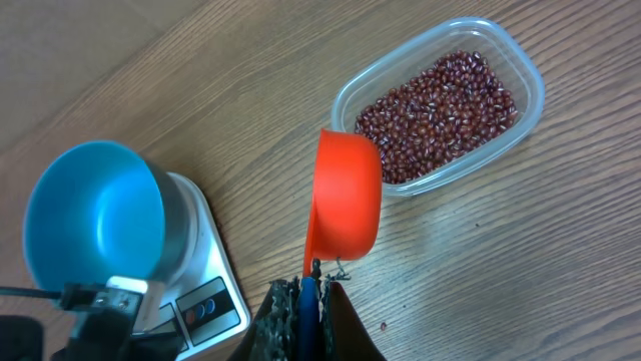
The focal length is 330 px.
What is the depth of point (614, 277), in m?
0.263
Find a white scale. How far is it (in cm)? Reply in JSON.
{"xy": [203, 312], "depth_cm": 35.8}
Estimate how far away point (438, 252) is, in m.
0.309
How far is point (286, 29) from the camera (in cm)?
41.4
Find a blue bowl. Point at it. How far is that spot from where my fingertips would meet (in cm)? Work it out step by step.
Where the fingertips would meet: pixel (317, 298), depth ≈ 9.5 cm
Blue bowl: pixel (105, 220), depth ≈ 39.3 cm
Forward = object depth − fingertip depth = 39.3 − 9.5 = 29.8 cm
Right of the fingertips ≈ -25.8 cm
Down from the fingertips ≈ 1.5 cm
Total distance = √(forward² + right² + down²) = √(29.8² + (-25.8)² + 1.5²) = 39.4 cm
